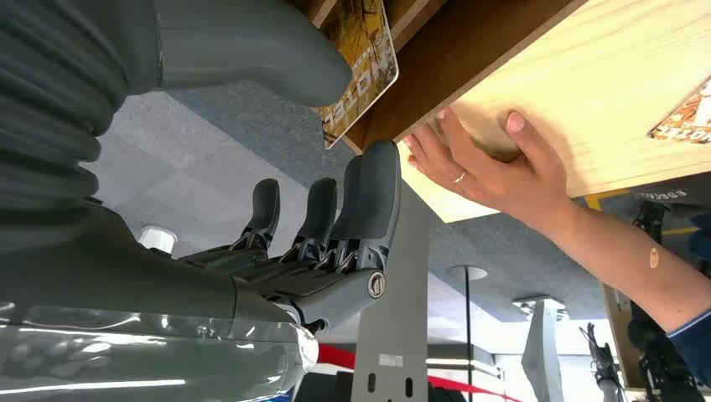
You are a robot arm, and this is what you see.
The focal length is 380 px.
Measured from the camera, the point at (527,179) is 30.8 centimetres away.
